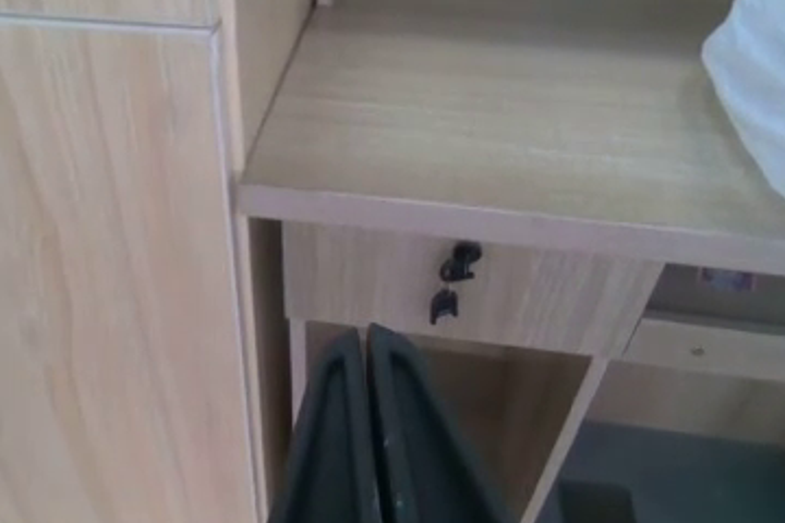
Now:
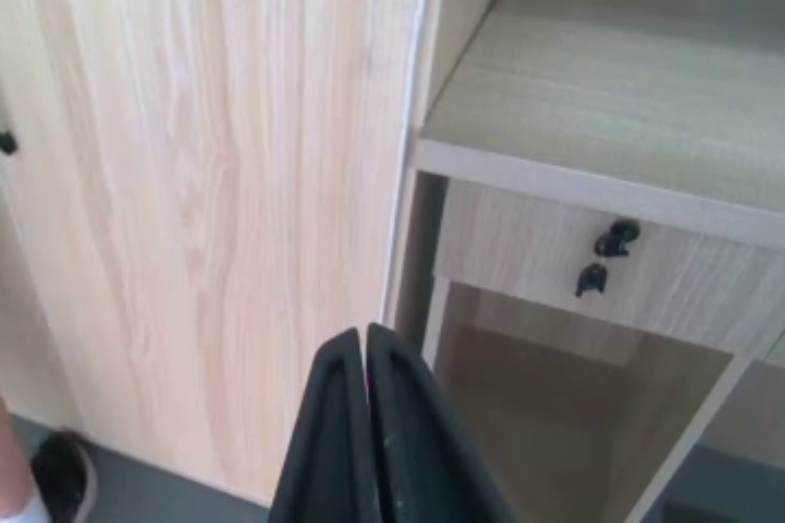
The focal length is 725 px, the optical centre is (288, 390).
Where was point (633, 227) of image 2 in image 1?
[475, 249]
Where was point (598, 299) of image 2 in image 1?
[454, 322]
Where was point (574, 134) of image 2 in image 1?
[402, 159]
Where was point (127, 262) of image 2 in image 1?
out of view
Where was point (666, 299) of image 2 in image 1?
[519, 314]
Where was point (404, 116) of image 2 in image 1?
[221, 164]
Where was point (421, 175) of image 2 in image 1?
[253, 221]
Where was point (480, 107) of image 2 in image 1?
[303, 141]
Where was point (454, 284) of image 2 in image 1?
[310, 323]
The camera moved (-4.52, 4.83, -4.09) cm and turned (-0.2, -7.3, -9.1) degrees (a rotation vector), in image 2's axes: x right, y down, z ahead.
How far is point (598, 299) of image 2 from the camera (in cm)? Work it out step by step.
In image 1: (454, 322)
Lens distortion: small
Without the rotation = (454, 322) rotated by (0.2, 7.3, 9.1) degrees = (564, 352)
Parallax in y = 352 - 299 = 53 px
Pixels from centre = 352 - 390 = -38 px
Depth = (focal length · move down - pixels from centre · move ahead) / parallax = (725 · 4.83 - (-38) · (-4.09)) / 53 = (3501.75 - 155.42) / 53 = 3346.33 / 53 = 63.1 cm
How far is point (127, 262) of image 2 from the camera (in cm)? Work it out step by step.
In image 1: out of view, so can't triangulate
Depth by eye ≈ 78.9 cm
